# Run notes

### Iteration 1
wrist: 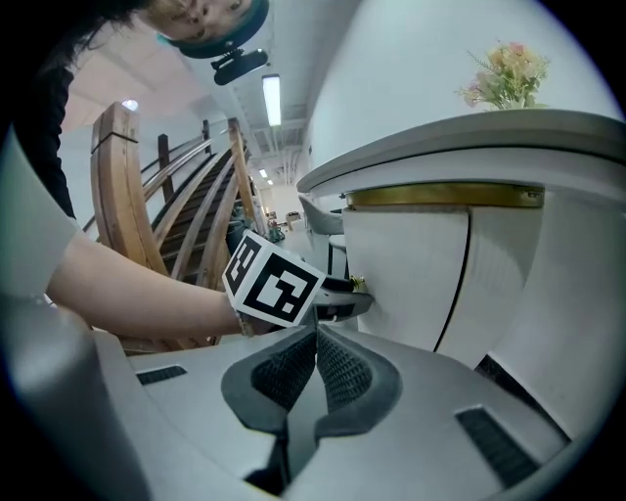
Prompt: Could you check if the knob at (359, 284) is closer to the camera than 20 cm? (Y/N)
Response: N

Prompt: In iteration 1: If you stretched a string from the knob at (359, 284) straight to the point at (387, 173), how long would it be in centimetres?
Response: 18.9 cm


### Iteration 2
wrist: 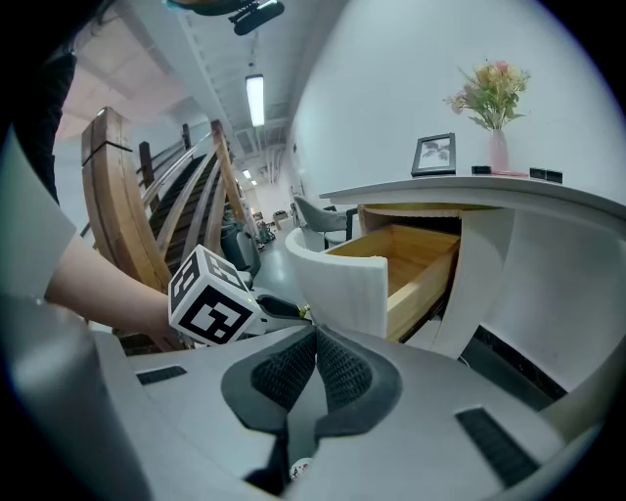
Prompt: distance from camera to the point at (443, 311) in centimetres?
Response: 24.3 cm

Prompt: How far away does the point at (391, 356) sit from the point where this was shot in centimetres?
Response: 6.1 cm

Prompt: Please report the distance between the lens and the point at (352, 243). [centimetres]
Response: 37.3 cm

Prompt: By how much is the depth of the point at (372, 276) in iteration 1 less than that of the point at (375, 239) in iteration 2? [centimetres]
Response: 16.6 cm

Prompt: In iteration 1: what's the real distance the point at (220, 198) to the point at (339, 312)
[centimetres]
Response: 204.5 cm

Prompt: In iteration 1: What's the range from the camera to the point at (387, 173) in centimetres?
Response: 10.1 cm

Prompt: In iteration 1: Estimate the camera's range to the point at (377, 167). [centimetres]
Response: 10.6 cm

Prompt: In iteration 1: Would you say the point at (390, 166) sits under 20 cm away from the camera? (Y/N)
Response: Y

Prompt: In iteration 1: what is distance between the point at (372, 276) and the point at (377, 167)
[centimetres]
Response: 16.6 cm

